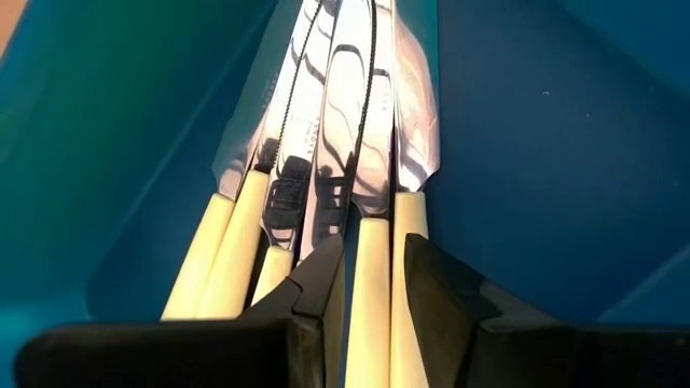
Operator: Which is the far one, pixel (x=433, y=324) or pixel (x=401, y=55)? Reply in plain English.
Robot: Farther: pixel (x=401, y=55)
Operator: what's the real distance pixel (x=60, y=53) to pixel (x=305, y=263)
Reply in plain English.
Robot: approx 93 mm
Operator: What distance separates pixel (x=305, y=263) from the camera? Reply in plain English.
Robot: Roughly 83 mm from the viewpoint.
Operator: Is the camera closer to pixel (x=60, y=53) than to pixel (x=320, y=100)? Return a boolean.
Robot: true
Operator: distance from camera to pixel (x=387, y=199)? Reply in plain English.
Robot: It's 128 mm away.
Operator: I'd like the distance from the camera to pixel (x=143, y=259). Reply in plain English.
Robot: Somewhere near 170 mm.
Operator: What is the true 3D distance from pixel (x=143, y=259) to pixel (x=387, y=199)? Reply in plain English.
Robot: About 124 mm.
